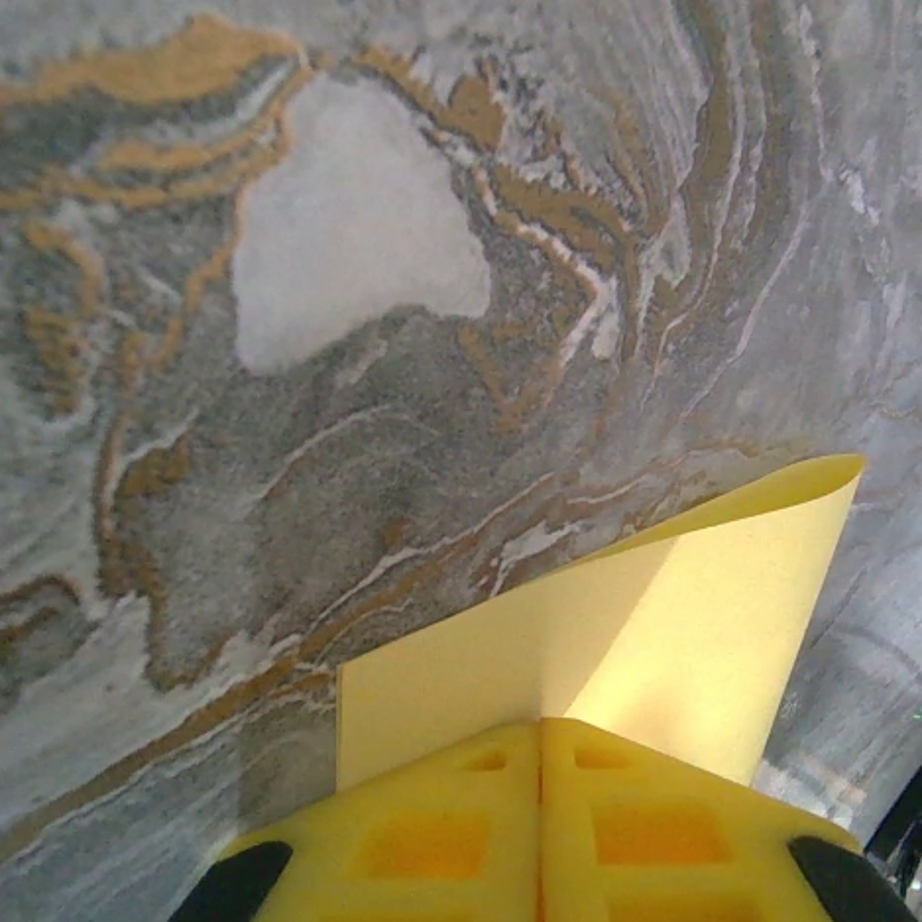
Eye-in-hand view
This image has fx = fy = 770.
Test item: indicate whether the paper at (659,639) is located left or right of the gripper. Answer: Right.
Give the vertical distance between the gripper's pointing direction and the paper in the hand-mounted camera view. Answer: 0.4 centimetres up.
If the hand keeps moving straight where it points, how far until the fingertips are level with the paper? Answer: 2.0 centimetres.
